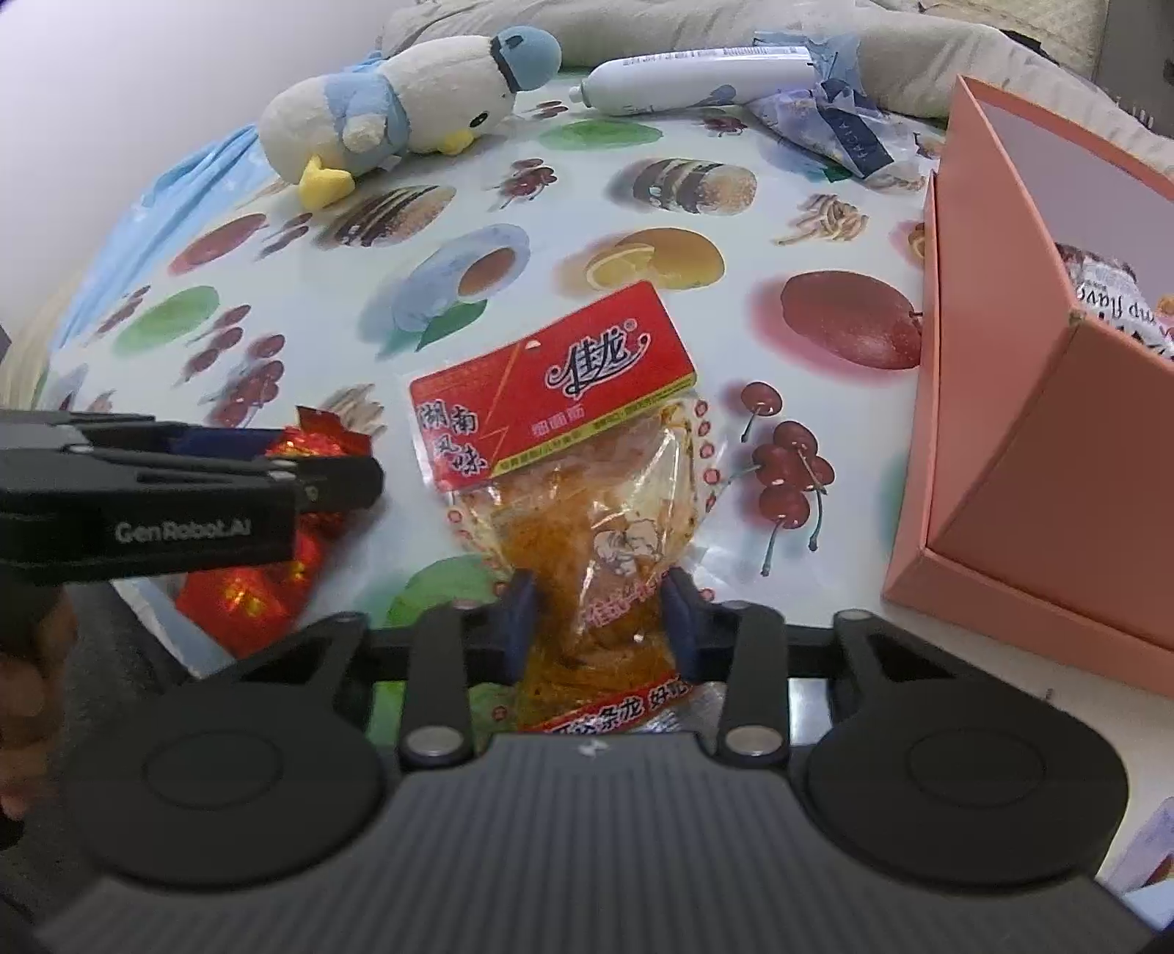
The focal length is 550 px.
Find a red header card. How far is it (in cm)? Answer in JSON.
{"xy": [572, 411], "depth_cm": 17.2}
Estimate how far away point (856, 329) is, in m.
0.250
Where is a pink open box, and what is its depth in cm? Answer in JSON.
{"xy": [1027, 411], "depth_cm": 9.1}
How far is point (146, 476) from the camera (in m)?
0.089
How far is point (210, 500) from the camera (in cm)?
9.5
